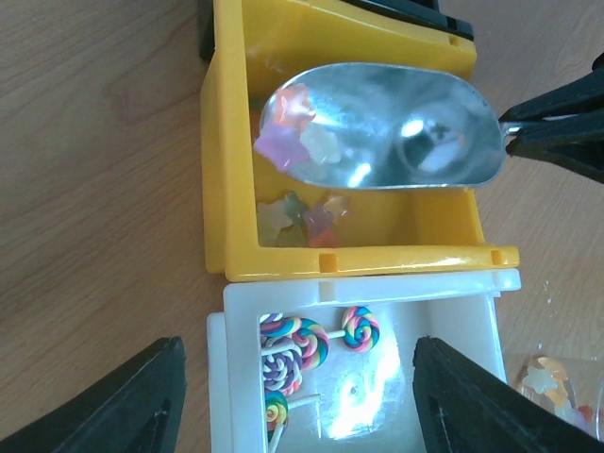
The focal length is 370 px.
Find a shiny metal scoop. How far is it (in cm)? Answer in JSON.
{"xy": [410, 126], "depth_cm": 16.3}
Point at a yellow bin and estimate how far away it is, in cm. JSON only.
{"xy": [420, 230], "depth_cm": 24.6}
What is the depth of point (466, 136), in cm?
17.1
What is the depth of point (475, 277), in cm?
16.0
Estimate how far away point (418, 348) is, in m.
0.092
